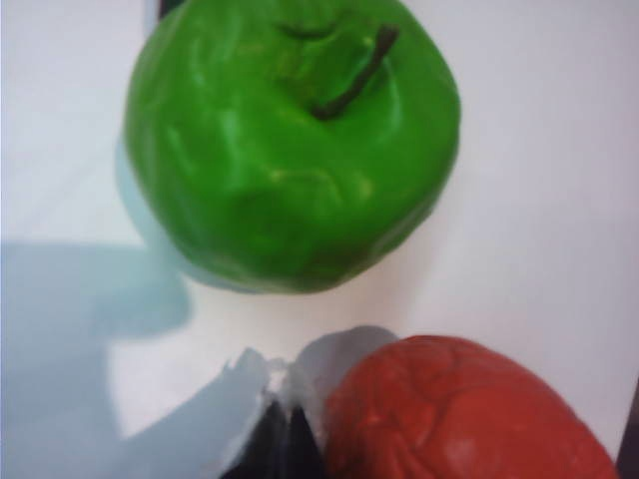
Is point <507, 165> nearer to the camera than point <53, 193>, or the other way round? Point <53, 193>.
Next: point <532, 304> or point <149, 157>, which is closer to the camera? Point <149, 157>.
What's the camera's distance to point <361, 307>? Approximately 0.157 metres.
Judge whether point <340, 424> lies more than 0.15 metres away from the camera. No.
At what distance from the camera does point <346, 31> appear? Approximately 0.094 metres.
